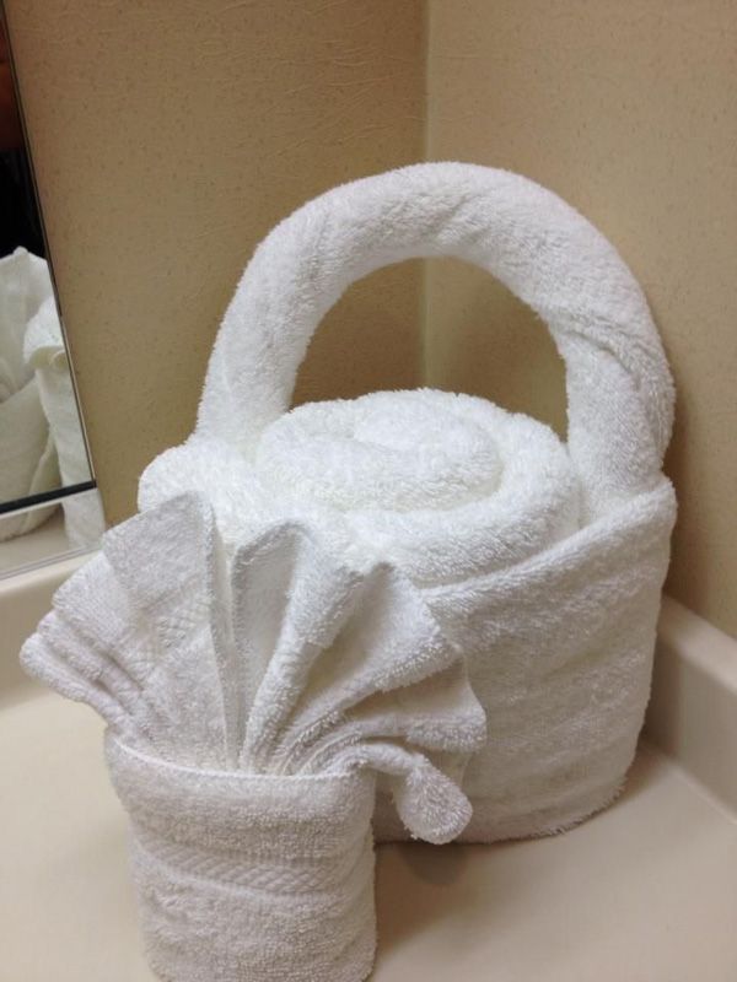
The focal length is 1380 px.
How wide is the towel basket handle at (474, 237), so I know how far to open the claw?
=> 9.4in
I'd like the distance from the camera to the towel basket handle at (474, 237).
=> 31.4in
